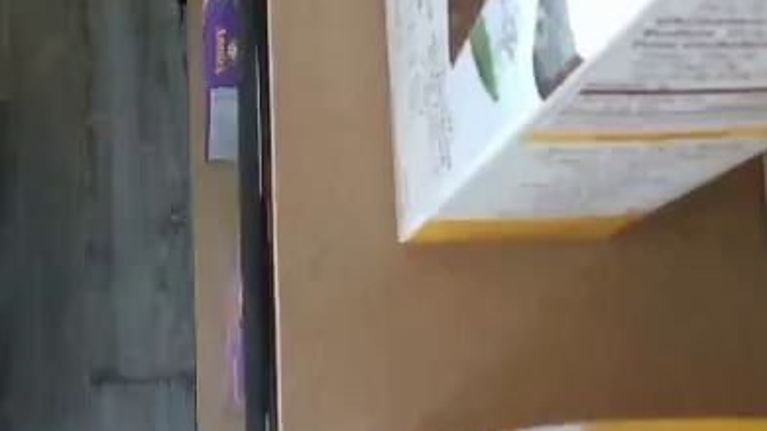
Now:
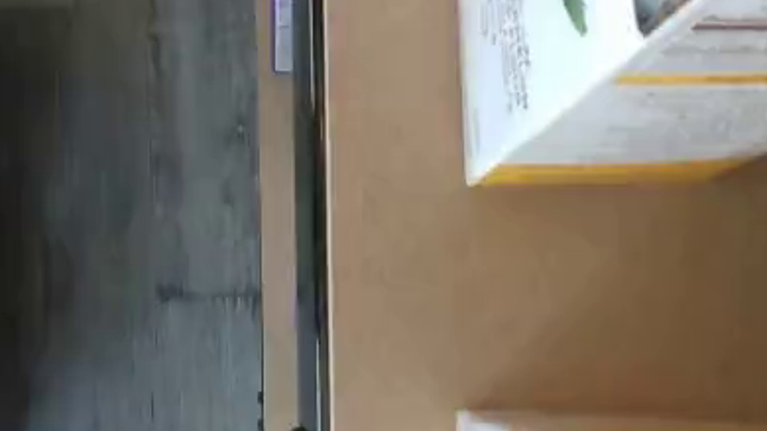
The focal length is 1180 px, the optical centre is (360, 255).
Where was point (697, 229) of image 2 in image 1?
[601, 280]
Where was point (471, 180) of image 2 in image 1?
[403, 237]
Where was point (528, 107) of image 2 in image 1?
[451, 166]
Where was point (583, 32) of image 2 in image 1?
[495, 100]
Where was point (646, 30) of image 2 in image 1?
[544, 95]
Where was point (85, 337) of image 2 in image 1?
[18, 424]
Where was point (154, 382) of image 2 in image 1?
out of view
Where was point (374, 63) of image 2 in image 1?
[316, 137]
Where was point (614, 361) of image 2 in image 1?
[532, 397]
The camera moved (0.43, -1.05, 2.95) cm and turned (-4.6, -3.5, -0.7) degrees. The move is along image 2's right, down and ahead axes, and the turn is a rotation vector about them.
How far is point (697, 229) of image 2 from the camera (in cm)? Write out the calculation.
In image 1: (601, 280)
Lens distortion: small
With the camera's turn undone = (601, 280) rotated by (4.6, 3.5, 0.7) degrees = (678, 188)
Shift in y = 188 - 229 = -41 px
Pixels from centre = 188 - 255 = -67 px
Depth = (focal length × move down - pixels from centre × move ahead) / shift = (1180 × (-1.05) - (-67) × 2.95) / (-41) = (-1239 - (-197.65)) / (-41) = -1041.35 / (-41) = 25.4 cm
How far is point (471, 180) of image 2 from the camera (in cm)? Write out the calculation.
In image 1: (403, 237)
Lens distortion: small
With the camera's turn undone = (403, 237) rotated by (4.6, 3.5, 0.7) degrees = (477, 143)
Shift in y = 143 - 180 = -37 px
Pixels from centre = 143 - 255 = -112 px
Depth = (focal length × move down - pixels from centre × move ahead) / shift = (1180 × (-1.05) - (-112) × 2.95) / (-37) = (-1239 - (-330.4)) / (-37) = -908.6 / (-37) = 24.6 cm
